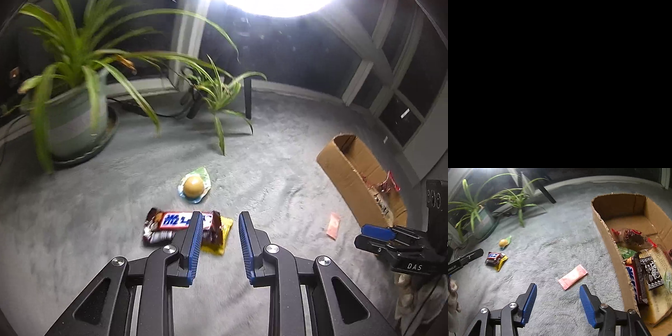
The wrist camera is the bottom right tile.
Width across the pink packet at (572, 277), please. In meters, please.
0.020 m
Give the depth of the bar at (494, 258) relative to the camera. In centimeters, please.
23.6 cm
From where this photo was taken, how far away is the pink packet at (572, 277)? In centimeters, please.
17.0 cm
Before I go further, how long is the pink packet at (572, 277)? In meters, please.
0.051 m
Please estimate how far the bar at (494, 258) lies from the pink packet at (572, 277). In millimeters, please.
210 mm
